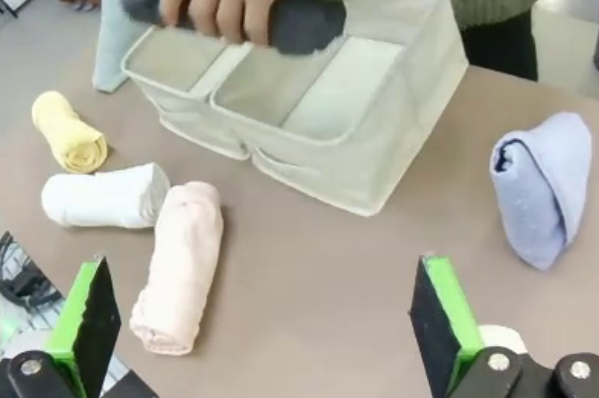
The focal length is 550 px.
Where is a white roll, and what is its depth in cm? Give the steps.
Position in the image: (126, 196)
Endpoints: (105, 173), (105, 225)
Size in pixels = 225 − 173 = 52 px
True size ≈ 7.7 cm
Distance = focal length × true size ÷ size in pixels = 550 × 7.7 ÷ 52 = 81.4 cm
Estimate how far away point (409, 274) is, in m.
0.59
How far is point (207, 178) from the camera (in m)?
0.82
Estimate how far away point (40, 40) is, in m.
3.49
